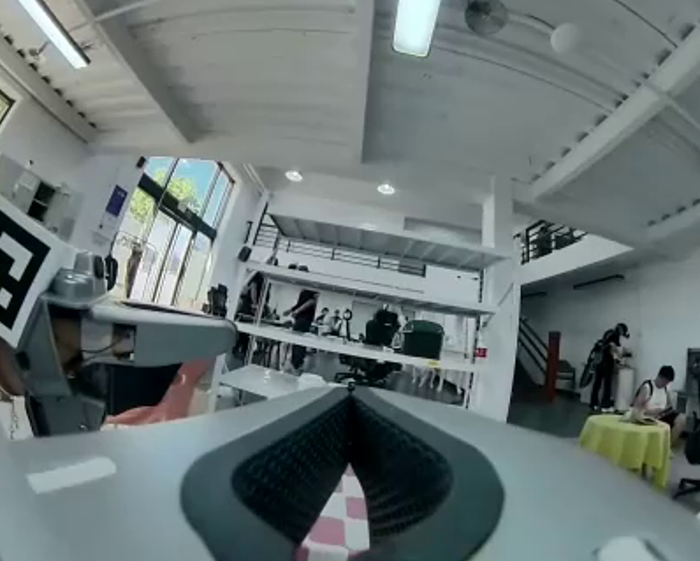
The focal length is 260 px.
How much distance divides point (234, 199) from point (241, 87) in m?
5.91

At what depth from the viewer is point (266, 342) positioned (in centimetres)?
392.8

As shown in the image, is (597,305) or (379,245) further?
(597,305)

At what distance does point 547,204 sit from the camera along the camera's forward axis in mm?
2306

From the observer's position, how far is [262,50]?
1.46m

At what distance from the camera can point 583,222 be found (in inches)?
91.17

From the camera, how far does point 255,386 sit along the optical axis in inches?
66.26

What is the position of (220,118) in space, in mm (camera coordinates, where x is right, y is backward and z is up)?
(-1350, -2296, 1653)

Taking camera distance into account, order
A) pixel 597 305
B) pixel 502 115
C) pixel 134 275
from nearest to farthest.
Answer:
pixel 502 115
pixel 597 305
pixel 134 275

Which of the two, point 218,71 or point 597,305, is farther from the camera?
point 597,305

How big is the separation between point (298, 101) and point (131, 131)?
247.8 centimetres

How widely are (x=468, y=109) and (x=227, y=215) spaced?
7032 millimetres

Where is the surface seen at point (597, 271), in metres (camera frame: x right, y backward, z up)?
(4.206, -3.544, 0.069)

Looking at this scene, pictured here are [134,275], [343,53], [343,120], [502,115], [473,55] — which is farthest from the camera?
[134,275]

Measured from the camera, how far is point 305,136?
243.3 cm

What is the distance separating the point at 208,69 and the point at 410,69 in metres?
1.64

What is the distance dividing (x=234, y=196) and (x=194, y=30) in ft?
21.07

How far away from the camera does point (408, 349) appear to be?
1.71 metres

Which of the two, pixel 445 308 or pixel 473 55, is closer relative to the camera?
pixel 473 55

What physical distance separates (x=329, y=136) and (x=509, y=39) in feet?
5.76

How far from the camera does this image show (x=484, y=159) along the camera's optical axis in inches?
87.62

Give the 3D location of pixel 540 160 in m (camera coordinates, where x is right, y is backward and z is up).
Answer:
(1.785, -2.001, 1.087)

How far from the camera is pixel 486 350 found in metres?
1.89
